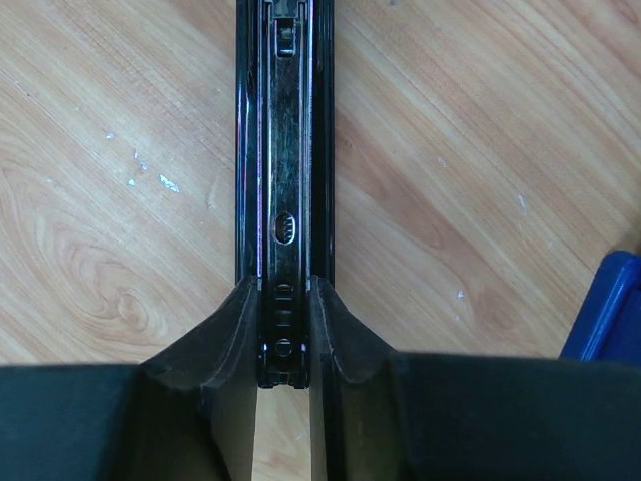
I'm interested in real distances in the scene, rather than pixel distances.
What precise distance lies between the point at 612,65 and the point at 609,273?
0.073 metres

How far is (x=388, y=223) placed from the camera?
0.160 m

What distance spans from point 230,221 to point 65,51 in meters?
0.084

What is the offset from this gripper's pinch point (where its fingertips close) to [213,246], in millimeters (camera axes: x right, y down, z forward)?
(-20, -15, 8)

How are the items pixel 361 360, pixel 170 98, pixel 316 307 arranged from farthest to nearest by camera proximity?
pixel 170 98, pixel 316 307, pixel 361 360

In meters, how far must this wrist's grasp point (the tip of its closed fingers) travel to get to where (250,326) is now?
0.035

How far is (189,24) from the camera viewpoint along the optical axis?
145 mm

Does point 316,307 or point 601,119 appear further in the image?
point 601,119

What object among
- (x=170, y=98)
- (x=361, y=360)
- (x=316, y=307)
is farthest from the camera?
(x=170, y=98)

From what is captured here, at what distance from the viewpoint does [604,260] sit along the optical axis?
0.167m

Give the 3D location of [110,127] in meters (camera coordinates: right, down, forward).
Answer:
(-0.076, -0.041, 0.148)

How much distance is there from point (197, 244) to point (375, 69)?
3.50 inches

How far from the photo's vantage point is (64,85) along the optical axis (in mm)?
145

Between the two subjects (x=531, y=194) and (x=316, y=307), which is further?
(x=531, y=194)

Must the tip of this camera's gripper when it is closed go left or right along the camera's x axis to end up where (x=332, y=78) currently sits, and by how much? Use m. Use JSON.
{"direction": "right", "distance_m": 0.023}

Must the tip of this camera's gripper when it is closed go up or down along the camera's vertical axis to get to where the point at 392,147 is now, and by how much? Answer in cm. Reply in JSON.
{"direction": "up", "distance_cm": 5.0}

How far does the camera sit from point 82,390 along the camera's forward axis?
0.112ft

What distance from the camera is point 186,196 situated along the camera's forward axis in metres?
0.153

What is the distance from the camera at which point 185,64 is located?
147 mm

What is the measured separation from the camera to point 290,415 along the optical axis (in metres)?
0.168

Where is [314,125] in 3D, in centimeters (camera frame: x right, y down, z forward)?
(-0.2, -3.6, 13.4)

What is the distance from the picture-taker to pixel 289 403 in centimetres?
16.8

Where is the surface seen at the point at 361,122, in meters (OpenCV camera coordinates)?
(0.014, -0.042, 0.154)

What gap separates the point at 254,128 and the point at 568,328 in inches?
5.44

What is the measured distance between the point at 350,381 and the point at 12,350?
0.156m

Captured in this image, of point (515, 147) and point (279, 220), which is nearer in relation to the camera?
point (279, 220)

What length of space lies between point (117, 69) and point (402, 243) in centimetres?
12.0
